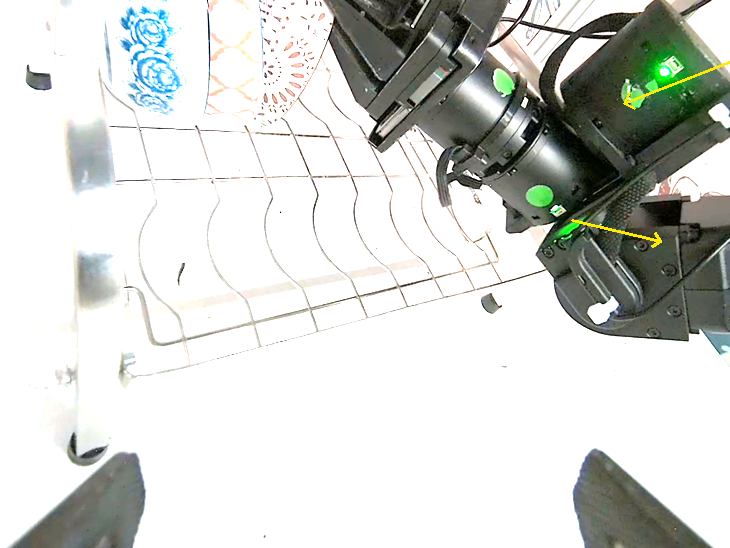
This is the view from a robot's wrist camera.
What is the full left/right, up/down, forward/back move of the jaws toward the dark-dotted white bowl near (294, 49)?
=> left 1.2 in, then up 2.1 in, then forward 7.7 in
